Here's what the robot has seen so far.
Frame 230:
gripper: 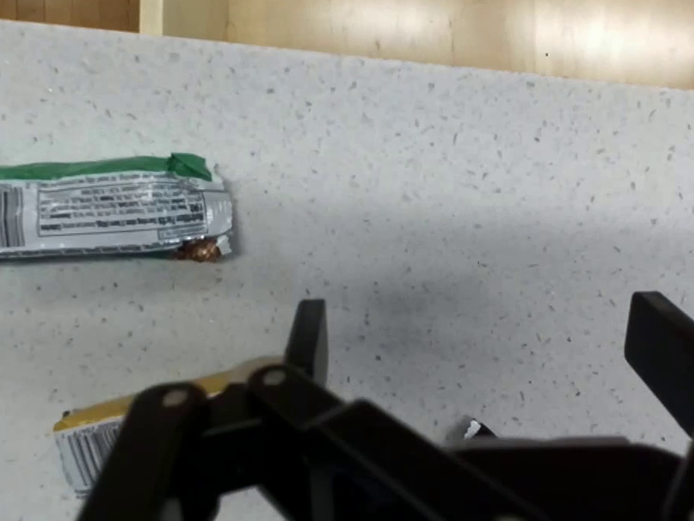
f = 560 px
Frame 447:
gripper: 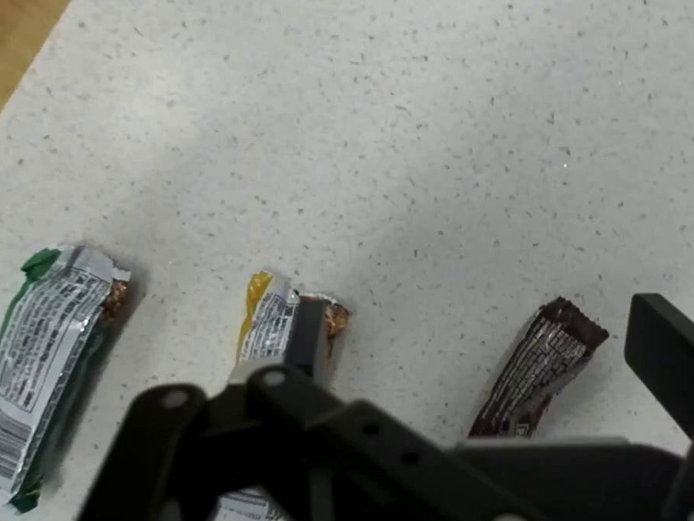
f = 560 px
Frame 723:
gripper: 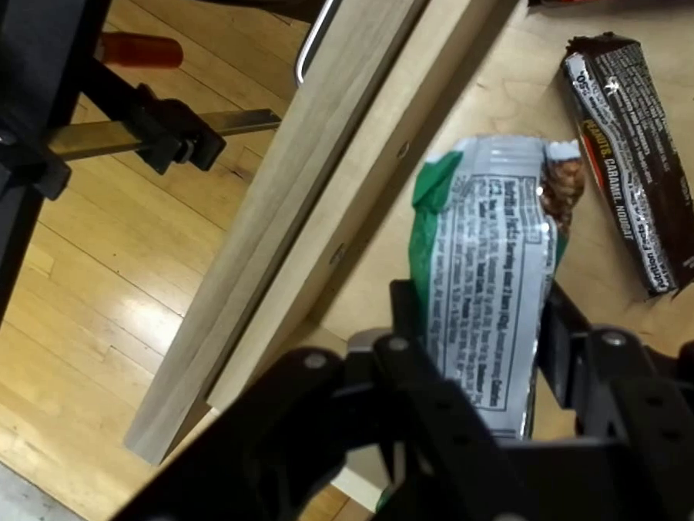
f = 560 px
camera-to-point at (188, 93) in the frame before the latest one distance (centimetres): 24.6
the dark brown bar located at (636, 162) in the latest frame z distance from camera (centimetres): 23.7
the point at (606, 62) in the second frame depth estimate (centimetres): 24.3
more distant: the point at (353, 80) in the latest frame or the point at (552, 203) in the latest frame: point at (353, 80) in the latest frame
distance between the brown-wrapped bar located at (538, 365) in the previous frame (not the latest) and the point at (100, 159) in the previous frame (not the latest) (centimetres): 21.4
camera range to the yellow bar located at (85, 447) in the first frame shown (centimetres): 24.9
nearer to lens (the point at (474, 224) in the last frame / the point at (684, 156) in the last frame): point at (474, 224) in the last frame
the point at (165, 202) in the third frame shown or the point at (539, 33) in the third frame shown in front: point at (539, 33) in the third frame shown
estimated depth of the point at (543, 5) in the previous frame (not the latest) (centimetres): 23.7
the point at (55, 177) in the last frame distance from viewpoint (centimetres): 23.0
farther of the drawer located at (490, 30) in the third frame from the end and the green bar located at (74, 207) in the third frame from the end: drawer
